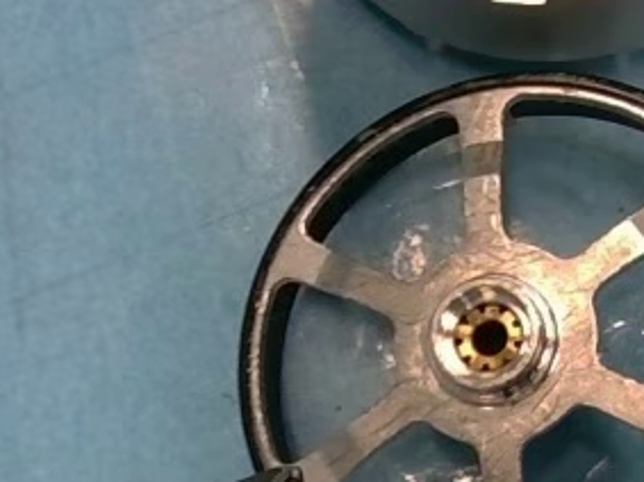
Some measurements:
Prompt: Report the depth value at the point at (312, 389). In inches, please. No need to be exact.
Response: about 6 in

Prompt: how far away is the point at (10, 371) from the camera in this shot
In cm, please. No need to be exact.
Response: about 17 cm

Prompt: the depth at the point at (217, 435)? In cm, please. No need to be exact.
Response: about 16 cm

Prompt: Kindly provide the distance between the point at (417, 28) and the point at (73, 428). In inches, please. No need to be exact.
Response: about 4 in

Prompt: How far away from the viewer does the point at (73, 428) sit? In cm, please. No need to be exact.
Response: about 16 cm

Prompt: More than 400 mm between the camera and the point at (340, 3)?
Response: no

